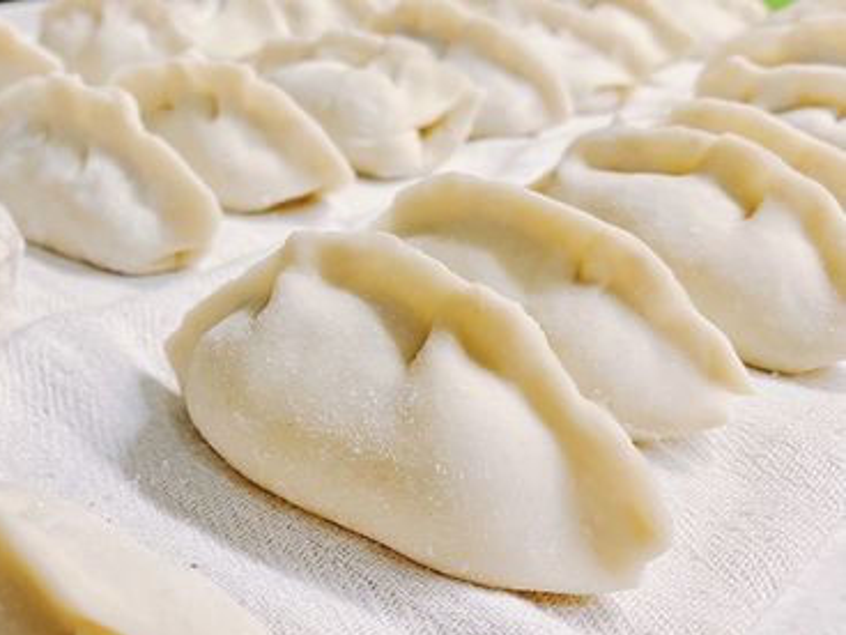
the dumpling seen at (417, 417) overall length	7.3 centimetres
